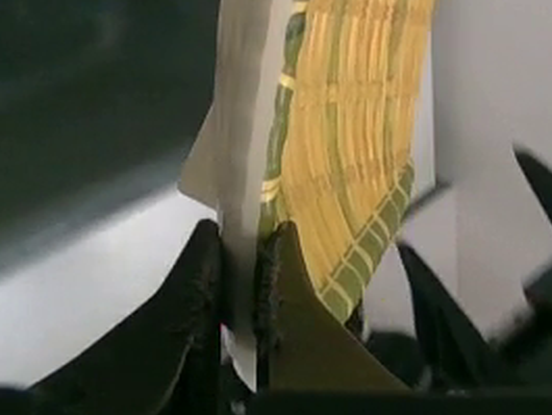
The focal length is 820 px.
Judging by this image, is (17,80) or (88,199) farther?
(17,80)

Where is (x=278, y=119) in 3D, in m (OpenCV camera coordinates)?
(0.000, -0.013, 0.123)

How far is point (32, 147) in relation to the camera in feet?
1.351

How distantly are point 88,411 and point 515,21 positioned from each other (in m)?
0.804

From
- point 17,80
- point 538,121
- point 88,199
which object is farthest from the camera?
point 538,121

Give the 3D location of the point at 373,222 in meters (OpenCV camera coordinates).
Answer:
(0.028, 0.004, 0.235)

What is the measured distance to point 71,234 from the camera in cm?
35.4

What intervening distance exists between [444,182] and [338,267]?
726mm

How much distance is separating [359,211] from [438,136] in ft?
2.271

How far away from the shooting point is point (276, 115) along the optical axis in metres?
0.122

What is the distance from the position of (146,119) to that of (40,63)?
0.315 ft

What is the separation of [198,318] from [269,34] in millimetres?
44

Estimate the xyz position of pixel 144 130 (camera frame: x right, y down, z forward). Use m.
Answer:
(-0.067, -0.040, 0.419)

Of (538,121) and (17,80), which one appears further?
(538,121)

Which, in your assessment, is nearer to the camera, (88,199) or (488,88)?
(88,199)

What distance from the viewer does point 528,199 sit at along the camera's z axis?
856 mm

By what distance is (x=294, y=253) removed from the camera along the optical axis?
125mm

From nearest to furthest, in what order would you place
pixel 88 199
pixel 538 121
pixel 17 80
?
pixel 88 199
pixel 17 80
pixel 538 121

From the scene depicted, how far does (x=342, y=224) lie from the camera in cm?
21.4

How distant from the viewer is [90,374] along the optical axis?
0.082 metres

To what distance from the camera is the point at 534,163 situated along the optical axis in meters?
0.471

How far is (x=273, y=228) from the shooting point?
0.440 ft

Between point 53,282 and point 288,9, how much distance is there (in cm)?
44.3
